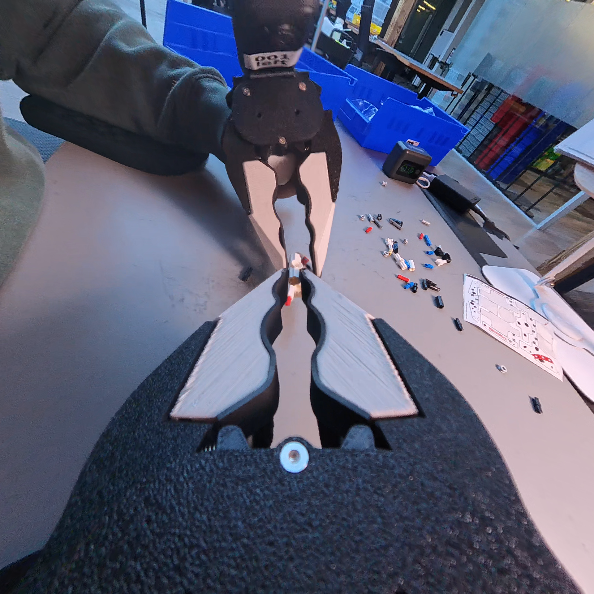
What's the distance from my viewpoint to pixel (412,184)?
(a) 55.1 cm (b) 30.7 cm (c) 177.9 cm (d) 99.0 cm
a
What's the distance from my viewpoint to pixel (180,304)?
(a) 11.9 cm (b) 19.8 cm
b
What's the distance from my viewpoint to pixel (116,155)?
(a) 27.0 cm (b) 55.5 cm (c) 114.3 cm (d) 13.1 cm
a
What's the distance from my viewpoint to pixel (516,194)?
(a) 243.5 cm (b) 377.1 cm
b
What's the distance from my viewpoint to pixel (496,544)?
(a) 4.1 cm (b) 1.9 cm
a
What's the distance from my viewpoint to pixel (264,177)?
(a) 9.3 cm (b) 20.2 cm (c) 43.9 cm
b
